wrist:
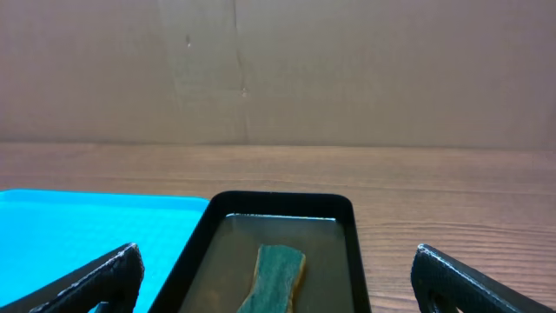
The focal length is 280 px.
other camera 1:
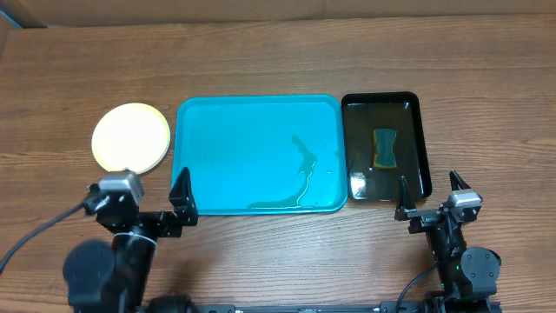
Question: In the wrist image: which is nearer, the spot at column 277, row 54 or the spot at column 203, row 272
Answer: The spot at column 203, row 272, I think.

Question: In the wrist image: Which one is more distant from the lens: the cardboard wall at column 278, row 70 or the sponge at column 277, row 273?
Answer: The more distant is the cardboard wall.

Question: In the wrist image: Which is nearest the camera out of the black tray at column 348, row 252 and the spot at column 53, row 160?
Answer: The black tray at column 348, row 252 sits closer.

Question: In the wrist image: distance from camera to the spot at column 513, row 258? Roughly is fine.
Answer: That's 32 cm.

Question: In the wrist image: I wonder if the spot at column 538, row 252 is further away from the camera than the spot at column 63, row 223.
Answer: no

